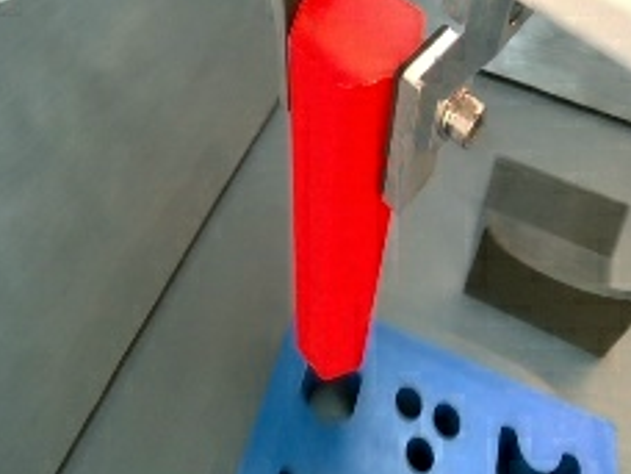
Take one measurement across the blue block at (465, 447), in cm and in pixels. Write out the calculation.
Real size ≈ 24.2 cm
Edges: (250, 447), (615, 447)
Size in pixels = 615 - 250 = 365 px
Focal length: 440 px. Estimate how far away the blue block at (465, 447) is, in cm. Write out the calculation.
Depth = focal length × real size / size in pixels = 440 × 24.2 / 365 = 29.2 cm
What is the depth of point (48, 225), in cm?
33.4
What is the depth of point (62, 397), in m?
0.333
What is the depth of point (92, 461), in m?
0.336
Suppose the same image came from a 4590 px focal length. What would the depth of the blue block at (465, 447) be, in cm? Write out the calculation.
Depth = focal length × real size / size in pixels = 4590 × 24.2 / 365 = 304.3 cm
